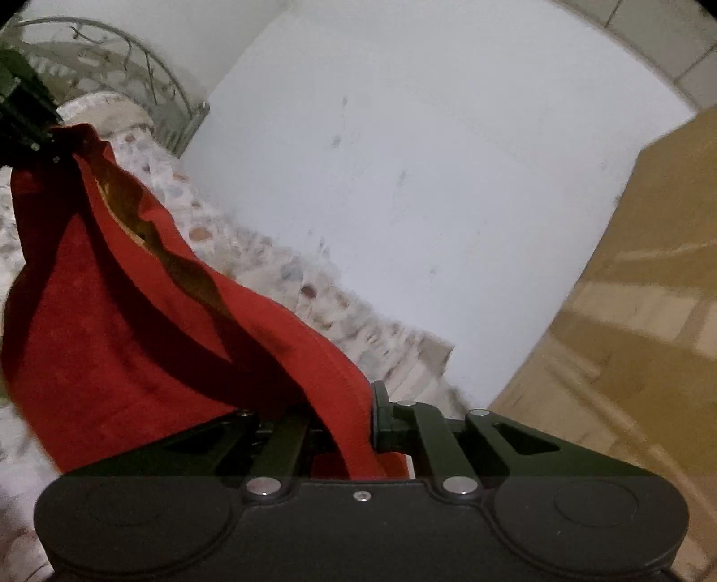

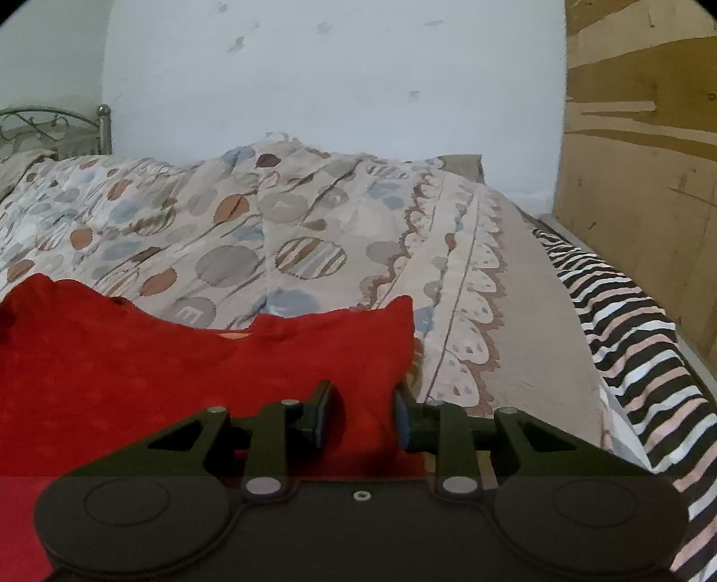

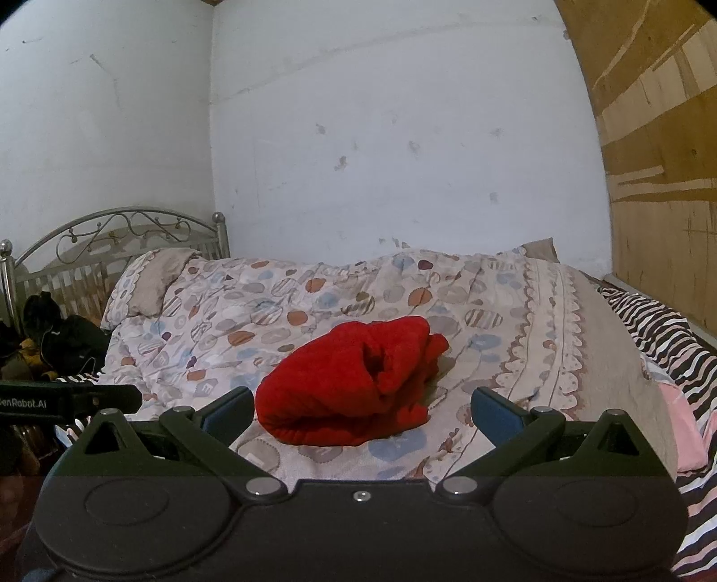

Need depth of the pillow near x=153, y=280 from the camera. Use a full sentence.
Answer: The range from the camera to the pillow near x=153, y=280 is 101 centimeters.
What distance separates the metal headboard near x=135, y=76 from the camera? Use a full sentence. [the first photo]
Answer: The metal headboard near x=135, y=76 lies at roughly 107 centimeters from the camera.
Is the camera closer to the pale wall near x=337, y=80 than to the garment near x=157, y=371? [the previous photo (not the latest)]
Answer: no
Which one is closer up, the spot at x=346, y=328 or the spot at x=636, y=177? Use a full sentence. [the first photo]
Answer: Out of the spot at x=346, y=328 and the spot at x=636, y=177, closest to the camera is the spot at x=346, y=328.
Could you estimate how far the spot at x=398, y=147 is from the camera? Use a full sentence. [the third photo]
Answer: The spot at x=398, y=147 has a depth from the camera of 157 centimeters.
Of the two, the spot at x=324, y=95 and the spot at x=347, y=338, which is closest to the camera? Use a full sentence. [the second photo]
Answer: Weighing the spot at x=324, y=95 against the spot at x=347, y=338 for camera distance, the nearer is the spot at x=347, y=338.
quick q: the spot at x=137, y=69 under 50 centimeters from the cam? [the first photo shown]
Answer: no
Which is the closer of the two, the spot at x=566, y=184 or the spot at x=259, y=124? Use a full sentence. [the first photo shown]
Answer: Of the spot at x=566, y=184 and the spot at x=259, y=124, the one in front from the camera's view is the spot at x=566, y=184.
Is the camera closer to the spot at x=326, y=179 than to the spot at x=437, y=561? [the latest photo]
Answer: no
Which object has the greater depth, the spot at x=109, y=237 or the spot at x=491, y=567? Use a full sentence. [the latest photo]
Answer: Of the two, the spot at x=109, y=237 and the spot at x=491, y=567, the farther is the spot at x=109, y=237.
